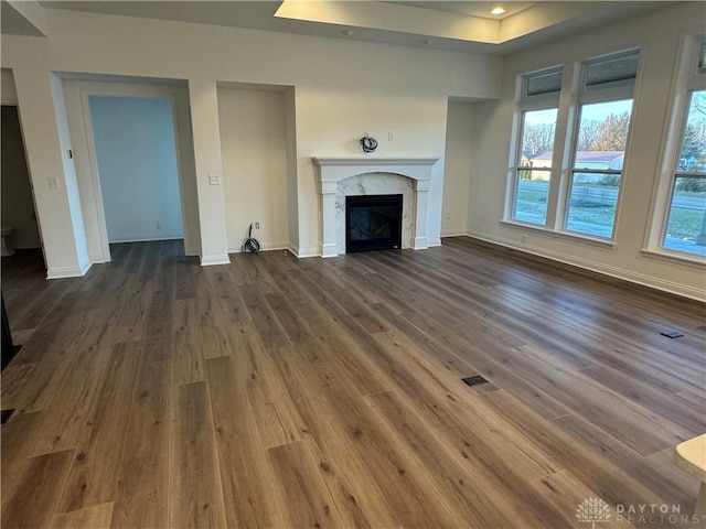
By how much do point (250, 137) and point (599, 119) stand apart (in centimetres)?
454

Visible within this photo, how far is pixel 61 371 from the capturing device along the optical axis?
8.85 feet

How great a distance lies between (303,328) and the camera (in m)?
3.38

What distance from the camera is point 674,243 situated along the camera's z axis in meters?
4.36

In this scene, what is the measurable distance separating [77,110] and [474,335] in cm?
533

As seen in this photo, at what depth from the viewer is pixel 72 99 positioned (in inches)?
197

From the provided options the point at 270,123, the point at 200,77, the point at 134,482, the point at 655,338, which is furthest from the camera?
the point at 270,123

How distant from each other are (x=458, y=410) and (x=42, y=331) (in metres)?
3.29

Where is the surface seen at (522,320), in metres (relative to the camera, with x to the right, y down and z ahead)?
(1.48, 0.49, 3.58)

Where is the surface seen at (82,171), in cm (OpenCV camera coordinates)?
(-346, -119, 523)

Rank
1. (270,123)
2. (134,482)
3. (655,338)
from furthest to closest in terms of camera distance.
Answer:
(270,123) → (655,338) → (134,482)

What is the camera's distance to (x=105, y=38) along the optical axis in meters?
4.46

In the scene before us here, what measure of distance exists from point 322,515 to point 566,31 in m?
5.81

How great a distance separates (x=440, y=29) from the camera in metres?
5.29

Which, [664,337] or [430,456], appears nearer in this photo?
[430,456]

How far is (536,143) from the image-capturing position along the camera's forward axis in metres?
5.99

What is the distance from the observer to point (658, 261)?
14.5ft

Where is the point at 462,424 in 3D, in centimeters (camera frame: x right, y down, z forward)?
(58, 85, 218)

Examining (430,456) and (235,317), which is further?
(235,317)

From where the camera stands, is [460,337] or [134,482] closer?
[134,482]

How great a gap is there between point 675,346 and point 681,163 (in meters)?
2.24

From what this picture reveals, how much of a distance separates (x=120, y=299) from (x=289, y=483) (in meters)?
3.14

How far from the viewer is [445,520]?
1.60 m
